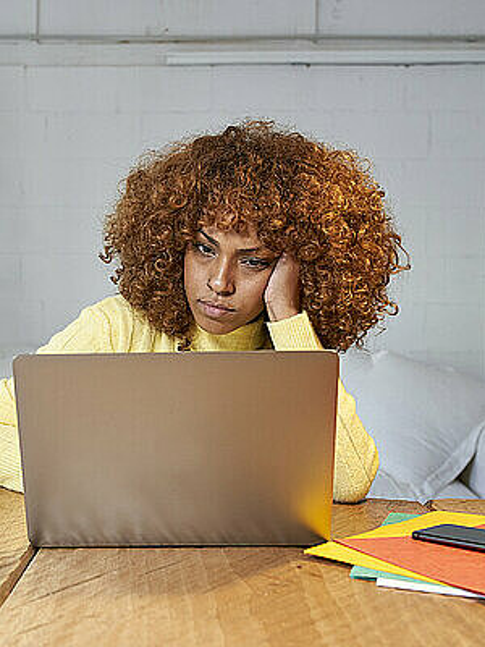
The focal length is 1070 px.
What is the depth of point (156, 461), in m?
1.304
